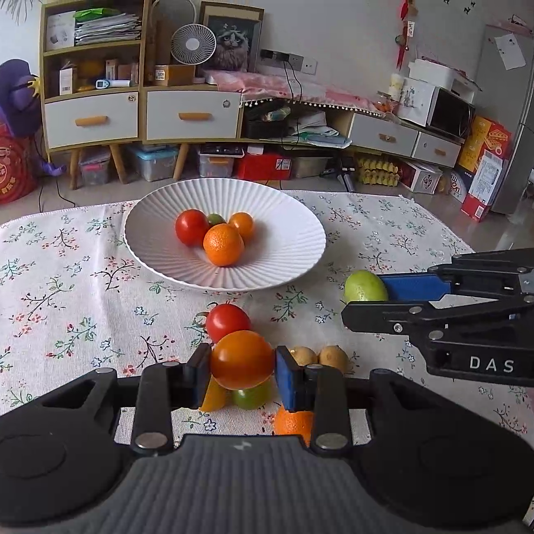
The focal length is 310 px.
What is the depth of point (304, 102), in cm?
108.3
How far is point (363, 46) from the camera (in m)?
1.16
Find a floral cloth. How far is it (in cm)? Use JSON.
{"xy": [46, 288], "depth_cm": 26.2}
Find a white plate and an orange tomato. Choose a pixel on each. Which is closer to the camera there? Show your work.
White plate: pixel (293, 230), depth ≈ 33.2 cm
Orange tomato: pixel (242, 360), depth ≈ 13.3 cm
Depths: 13.3 < 33.2
Closer to the camera: orange tomato
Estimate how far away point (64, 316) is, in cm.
24.1
